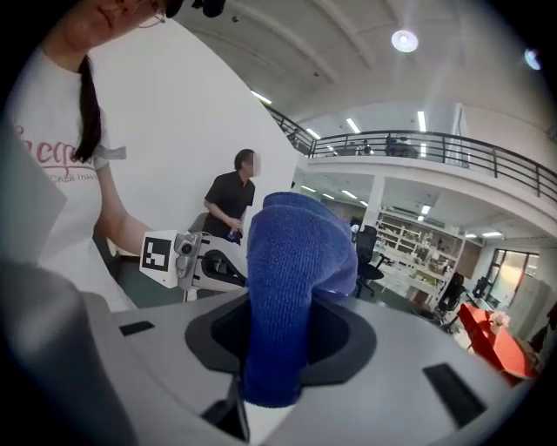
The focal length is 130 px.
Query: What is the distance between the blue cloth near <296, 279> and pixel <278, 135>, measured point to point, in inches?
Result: 92.0 inches.
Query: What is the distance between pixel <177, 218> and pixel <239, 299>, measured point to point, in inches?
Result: 71.0 inches.
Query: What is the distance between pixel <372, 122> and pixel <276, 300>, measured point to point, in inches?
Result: 283.9 inches.
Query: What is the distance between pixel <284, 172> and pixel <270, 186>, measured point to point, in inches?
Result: 15.0 inches.
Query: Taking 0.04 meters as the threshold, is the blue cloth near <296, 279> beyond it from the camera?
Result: Yes.
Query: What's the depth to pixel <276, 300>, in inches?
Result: 3.0 inches.
